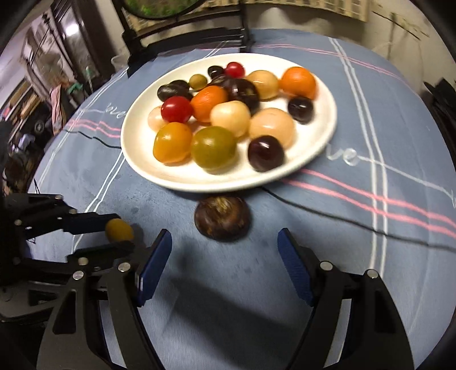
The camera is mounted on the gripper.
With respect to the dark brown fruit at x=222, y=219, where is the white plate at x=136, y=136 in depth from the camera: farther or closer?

farther

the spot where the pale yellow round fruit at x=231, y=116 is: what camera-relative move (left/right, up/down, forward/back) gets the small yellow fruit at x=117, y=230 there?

4 inches to the right, 4 inches up, 1 inch forward

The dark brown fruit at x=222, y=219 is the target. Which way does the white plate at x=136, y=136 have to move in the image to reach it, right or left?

right

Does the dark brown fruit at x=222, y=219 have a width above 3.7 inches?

no

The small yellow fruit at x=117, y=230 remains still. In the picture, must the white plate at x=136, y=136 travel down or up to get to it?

down

